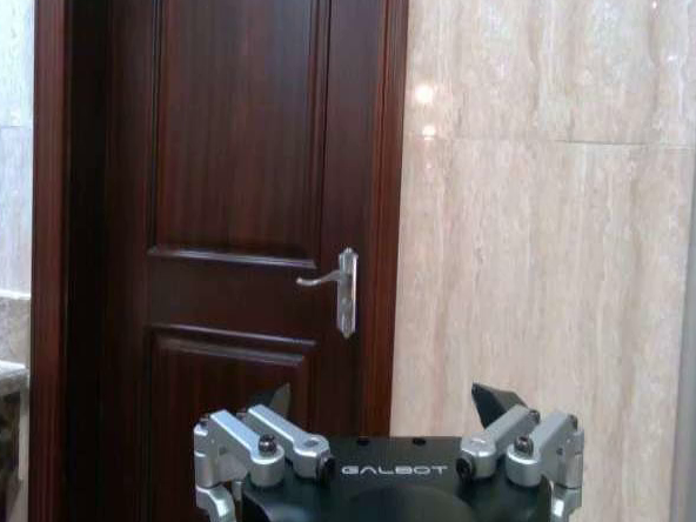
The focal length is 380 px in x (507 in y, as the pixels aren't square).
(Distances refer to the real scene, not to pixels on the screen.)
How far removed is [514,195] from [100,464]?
3.581 ft

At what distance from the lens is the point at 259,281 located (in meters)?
0.909

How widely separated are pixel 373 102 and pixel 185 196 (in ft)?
1.628

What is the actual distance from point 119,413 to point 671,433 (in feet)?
3.916

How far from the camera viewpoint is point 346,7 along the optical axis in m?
0.859

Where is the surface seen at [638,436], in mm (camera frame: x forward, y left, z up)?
(658, -518, -234)

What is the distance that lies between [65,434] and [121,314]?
232 mm

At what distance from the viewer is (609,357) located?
0.668 meters

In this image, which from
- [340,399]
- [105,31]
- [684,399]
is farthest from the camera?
[105,31]

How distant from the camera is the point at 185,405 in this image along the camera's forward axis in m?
0.952

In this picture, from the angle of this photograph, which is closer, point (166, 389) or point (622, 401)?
point (622, 401)

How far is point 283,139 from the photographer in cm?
89.3

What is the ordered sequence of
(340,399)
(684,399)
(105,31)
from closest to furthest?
(684,399) → (340,399) → (105,31)

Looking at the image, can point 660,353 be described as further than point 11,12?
No

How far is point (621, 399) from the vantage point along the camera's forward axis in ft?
2.178

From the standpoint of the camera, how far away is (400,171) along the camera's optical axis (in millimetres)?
725

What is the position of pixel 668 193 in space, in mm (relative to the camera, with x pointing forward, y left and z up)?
(650, -561, 89)

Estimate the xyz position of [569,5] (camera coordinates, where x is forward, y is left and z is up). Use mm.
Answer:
(685, -403, 348)

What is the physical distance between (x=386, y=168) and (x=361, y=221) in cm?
14.6

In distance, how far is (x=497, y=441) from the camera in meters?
0.133

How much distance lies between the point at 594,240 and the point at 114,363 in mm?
1098

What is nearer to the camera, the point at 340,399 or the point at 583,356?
the point at 583,356

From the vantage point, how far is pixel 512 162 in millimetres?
703
